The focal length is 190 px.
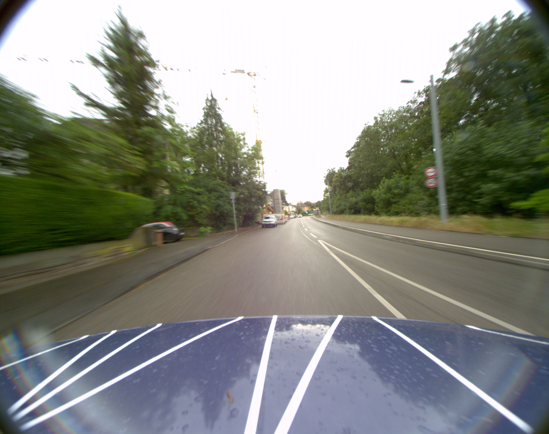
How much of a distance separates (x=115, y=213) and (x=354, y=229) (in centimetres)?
1567

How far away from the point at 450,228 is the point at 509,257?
5404 mm

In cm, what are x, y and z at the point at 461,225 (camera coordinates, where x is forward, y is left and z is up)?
(987, -952, -30)

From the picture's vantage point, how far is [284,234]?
54.6ft

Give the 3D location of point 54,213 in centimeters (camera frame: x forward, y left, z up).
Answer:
(495, 568, 16)

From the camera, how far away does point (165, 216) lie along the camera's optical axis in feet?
45.3

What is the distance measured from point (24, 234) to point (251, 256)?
619 cm

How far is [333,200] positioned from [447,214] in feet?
135

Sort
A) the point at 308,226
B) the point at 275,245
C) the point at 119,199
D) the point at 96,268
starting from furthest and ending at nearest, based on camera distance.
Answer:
1. the point at 308,226
2. the point at 275,245
3. the point at 119,199
4. the point at 96,268

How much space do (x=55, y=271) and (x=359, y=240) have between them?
12.5m

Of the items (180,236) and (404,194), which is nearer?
(180,236)

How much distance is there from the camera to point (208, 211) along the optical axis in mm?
15825

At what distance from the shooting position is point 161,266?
6.55 m

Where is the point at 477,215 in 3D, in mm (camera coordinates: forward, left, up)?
(11512, -12034, 211)

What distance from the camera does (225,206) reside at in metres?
18.0

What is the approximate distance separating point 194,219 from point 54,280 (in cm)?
1067

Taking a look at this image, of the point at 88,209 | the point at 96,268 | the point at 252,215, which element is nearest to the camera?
the point at 88,209

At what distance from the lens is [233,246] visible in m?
11.1

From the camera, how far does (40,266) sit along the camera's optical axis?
17.0 feet

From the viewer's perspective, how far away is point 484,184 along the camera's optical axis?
11.3m

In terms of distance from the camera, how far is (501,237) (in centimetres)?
784

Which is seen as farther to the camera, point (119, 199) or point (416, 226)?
point (416, 226)

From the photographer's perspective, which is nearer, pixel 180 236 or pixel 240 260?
pixel 240 260
